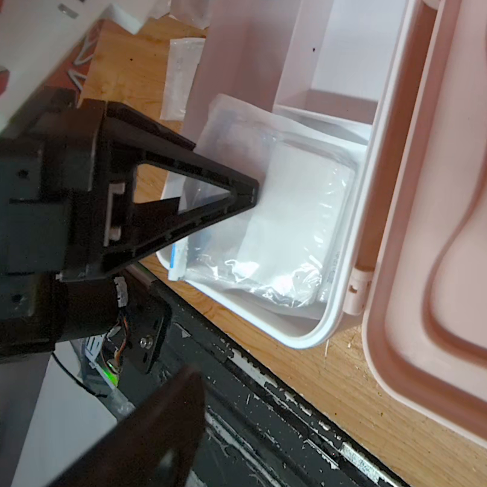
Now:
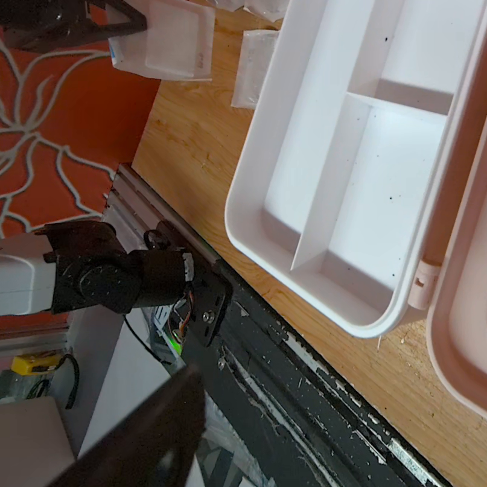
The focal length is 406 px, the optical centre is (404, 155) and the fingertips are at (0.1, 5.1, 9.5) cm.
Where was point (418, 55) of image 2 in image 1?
[344, 65]
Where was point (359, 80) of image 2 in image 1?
[288, 91]
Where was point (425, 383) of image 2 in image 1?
[372, 384]
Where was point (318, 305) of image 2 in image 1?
[255, 321]
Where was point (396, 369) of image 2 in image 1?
[345, 374]
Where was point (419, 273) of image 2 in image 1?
[352, 280]
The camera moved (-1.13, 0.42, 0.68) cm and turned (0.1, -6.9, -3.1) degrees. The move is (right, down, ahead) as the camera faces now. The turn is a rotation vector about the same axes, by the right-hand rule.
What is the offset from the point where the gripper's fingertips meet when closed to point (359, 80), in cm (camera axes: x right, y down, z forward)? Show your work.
In image 1: (288, 91)
Lens distortion: small
Without the rotation = (288, 91) rotated by (-0.1, 6.9, 3.1) degrees = (343, 89)
Parallax in x = 343 − 359 = -16 px
Pixels from centre = 343 − 404 = -61 px
Depth = (focal length × move right − pixels from centre × move ahead) / parallax = (406 × (-1.13) − (-61) × 0.68) / (-16) = (-458.78 − (-41.48)) / (-16) = -417.3 / (-16) = 26.1 cm
Right of the camera ≈ -2.9 cm
Down from the camera ≈ -4.5 cm
From the fingertips = (right, down, depth) − fingertips = (-2.9, -4.5, 26.1) − (0.1, 5.1, 9.5) = (-3.0, -9.6, 16.6) cm
Between the fingers? no
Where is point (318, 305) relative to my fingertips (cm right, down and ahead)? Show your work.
In image 1: (255, 321)
Lens distortion: small
Without the rotation = (255, 321) rotated by (-0.1, 6.9, 3.1) degrees = (300, 309)
Parallax in x = 300 − 318 = -18 px
Pixels from centre = 300 − 404 = -104 px
Depth = (focal length × move right − pixels from centre × move ahead) / parallax = (406 × (-1.13) − (-104) × 0.68) / (-18) = (-458.78 − (-70.72)) / (-18) = -388.06 / (-18) = 21.6 cm
Right of the camera ≈ -4.6 cm
Down from the camera ≈ 7.4 cm
From the fingertips = (right, down, depth) − fingertips = (-4.6, 7.4, 21.6) − (0.1, 5.1, 9.5) = (-4.7, 2.3, 12.1) cm
Between the fingers? no
